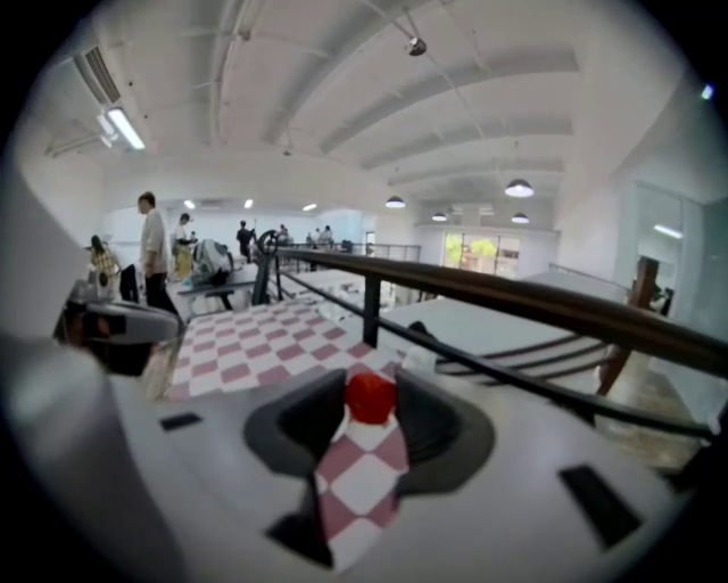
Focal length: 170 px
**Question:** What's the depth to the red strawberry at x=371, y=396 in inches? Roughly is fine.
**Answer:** 4 inches.

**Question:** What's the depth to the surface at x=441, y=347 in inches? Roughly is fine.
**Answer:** 18 inches.

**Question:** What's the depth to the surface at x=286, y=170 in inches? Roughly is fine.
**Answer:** 138 inches.

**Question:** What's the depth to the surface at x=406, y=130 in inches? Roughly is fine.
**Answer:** 116 inches.

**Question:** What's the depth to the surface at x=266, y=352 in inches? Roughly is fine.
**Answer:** 19 inches.

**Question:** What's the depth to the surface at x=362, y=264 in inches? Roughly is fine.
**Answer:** 24 inches.

